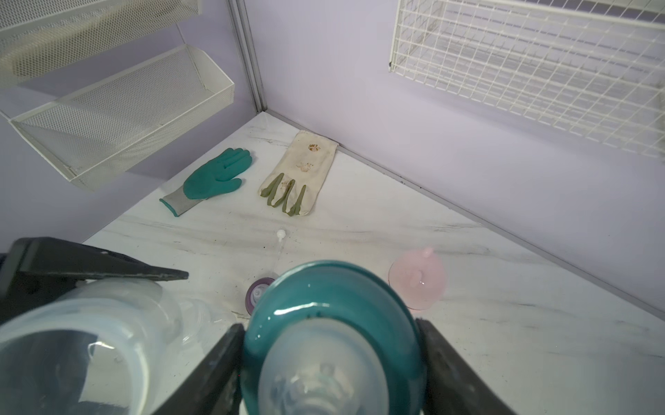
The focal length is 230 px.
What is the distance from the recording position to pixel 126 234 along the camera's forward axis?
0.514 m

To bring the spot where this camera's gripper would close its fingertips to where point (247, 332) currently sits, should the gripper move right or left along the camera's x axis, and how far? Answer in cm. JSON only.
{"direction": "left", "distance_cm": 2.9}

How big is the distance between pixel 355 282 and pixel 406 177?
1.880 feet

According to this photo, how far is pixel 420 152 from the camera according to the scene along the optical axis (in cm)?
53.9

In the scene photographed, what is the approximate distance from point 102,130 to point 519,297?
2.809 feet

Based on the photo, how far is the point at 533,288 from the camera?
17.56 inches

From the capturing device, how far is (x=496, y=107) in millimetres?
396

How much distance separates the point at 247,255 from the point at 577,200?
2.031ft

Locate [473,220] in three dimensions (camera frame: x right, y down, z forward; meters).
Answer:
(0.332, 0.038, 0.535)

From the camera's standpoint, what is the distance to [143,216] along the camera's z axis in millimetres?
540

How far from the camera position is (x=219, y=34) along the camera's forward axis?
1.929 feet

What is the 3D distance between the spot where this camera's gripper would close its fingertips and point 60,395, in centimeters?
15.3

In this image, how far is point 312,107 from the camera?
0.662 meters

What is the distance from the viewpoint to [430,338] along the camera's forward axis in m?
0.080

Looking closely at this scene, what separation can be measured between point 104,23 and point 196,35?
0.868 ft

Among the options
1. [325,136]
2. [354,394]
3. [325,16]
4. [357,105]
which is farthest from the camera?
[325,136]

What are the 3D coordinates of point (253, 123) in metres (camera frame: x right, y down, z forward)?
(-0.232, -0.229, 0.723)

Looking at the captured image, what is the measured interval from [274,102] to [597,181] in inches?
30.27

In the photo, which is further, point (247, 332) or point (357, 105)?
point (357, 105)

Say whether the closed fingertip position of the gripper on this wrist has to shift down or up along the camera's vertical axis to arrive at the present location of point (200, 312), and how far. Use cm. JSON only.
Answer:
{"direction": "down", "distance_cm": 13.7}

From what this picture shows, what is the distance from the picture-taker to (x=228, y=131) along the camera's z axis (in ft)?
2.391

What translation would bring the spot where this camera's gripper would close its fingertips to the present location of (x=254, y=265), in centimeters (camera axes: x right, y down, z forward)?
(-15.1, 6.7, 37.9)

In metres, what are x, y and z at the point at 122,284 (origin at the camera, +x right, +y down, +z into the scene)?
(-0.132, 0.049, 0.149)

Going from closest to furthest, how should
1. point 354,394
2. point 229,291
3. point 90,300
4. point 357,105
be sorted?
point 354,394 → point 90,300 → point 229,291 → point 357,105

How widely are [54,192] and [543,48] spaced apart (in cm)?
85.1

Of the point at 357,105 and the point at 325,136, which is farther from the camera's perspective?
the point at 325,136

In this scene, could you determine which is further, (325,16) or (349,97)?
(349,97)
